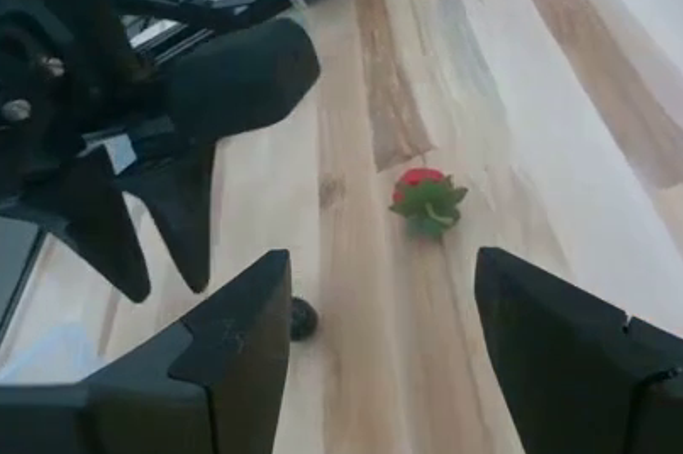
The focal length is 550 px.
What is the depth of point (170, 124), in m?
0.200
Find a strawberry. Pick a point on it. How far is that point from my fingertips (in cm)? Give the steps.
Where the fingertips would meet: at (384, 268), depth ≈ 10.9 cm
Strawberry: at (426, 197), depth ≈ 28.5 cm
Ahead = object depth − fingertip depth = 28.5 − 10.9 = 17.6 cm
Right of the fingertips ≈ 3.9 cm
Down from the fingertips ≈ -0.7 cm
Total distance = √(ahead² + right² + down²) = √(17.6² + 3.9² + (-0.7)²) = 18.0 cm
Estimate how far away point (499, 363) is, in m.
0.094
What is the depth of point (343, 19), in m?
0.505
